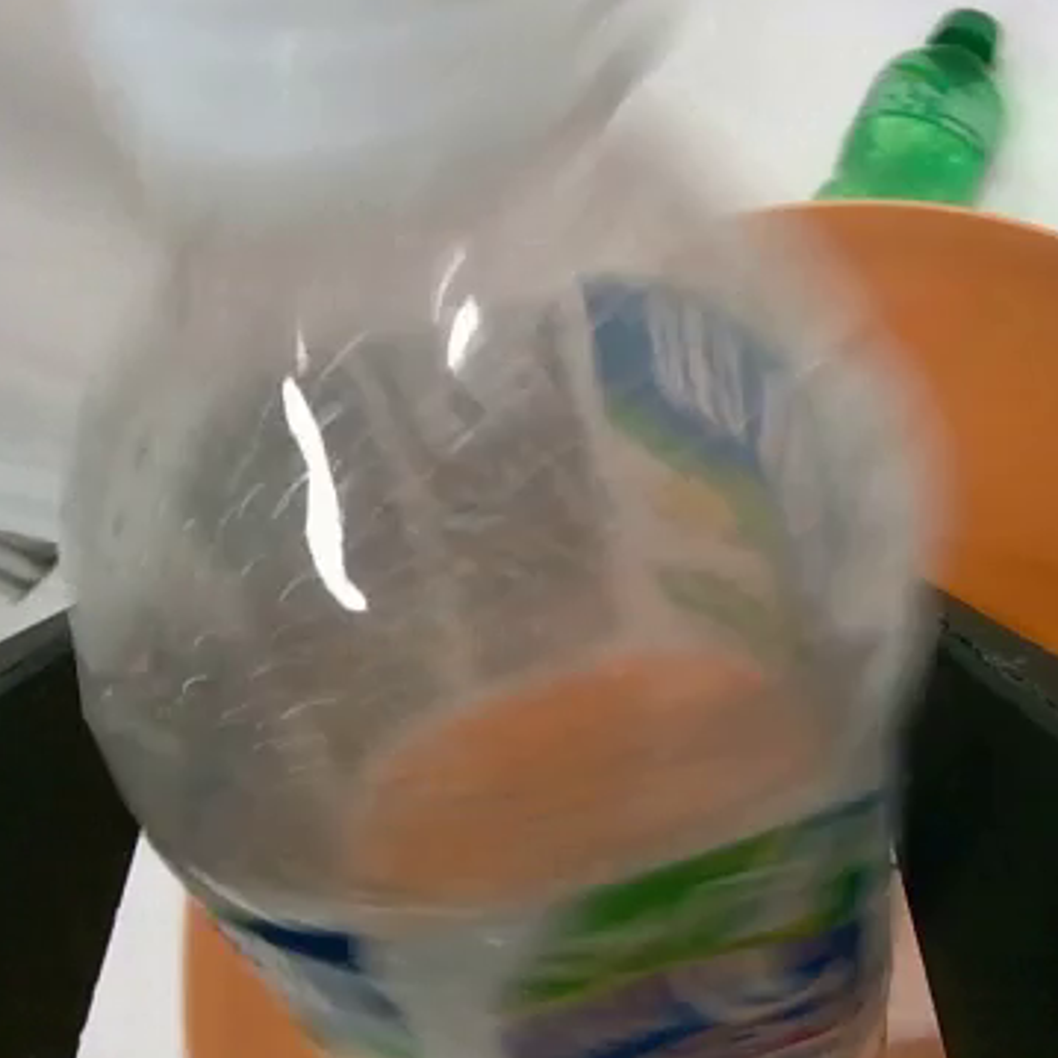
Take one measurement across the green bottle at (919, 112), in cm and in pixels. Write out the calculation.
Real size ~ 5.9 cm
Endpoints: (869, 89), (994, 148)
Size in pixels = sqrt((994 - 869)**2 + (148 - 89)**2) = 138 px
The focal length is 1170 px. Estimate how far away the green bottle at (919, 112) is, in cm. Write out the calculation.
Depth = focal length * real size / size in pixels = 1170 * 5.9 / 138 = 50.0 cm
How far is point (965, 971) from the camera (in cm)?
11.1
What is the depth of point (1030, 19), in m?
0.55
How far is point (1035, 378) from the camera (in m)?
0.24
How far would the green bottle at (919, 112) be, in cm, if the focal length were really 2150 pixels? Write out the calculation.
Depth = focal length * real size / size in pixels = 2150 * 5.9 / 138 = 91.9 cm
